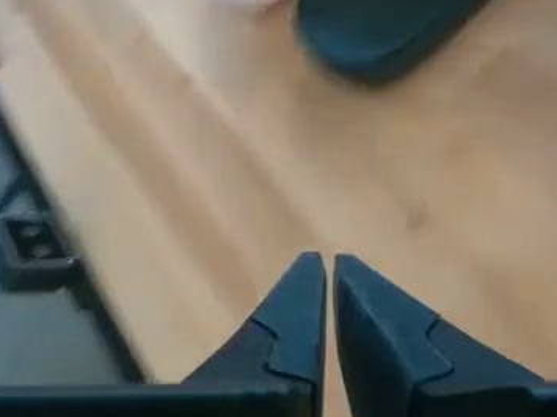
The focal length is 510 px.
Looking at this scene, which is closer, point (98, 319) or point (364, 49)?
point (364, 49)

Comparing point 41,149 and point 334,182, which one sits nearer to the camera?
point 334,182

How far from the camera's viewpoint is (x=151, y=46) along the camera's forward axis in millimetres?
351

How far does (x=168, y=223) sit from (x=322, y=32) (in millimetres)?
149

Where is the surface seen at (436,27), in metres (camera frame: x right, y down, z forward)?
(0.076, -0.087, 0.238)

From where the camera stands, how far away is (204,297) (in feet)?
0.992

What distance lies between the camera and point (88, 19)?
0.386 meters

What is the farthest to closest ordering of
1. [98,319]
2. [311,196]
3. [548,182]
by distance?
[98,319]
[311,196]
[548,182]

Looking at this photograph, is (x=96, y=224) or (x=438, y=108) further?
(x=96, y=224)

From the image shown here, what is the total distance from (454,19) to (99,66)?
254mm

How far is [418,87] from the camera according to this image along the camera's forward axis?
0.848ft

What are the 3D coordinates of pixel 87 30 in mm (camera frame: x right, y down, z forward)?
(-145, -135, 385)

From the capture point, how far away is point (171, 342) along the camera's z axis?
0.309 meters

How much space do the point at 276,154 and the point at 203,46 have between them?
0.096 m

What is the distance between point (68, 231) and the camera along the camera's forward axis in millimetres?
364

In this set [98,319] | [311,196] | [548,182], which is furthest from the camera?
[98,319]

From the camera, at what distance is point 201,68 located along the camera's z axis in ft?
1.073

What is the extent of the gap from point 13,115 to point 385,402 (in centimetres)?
42.4

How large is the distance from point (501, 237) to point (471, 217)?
1.6 cm

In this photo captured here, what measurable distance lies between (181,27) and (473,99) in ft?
0.651

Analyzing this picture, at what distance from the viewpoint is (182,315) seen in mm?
308

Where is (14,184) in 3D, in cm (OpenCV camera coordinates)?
(-20.5, -1.9, 40.0)

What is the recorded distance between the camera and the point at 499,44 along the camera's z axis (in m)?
0.242
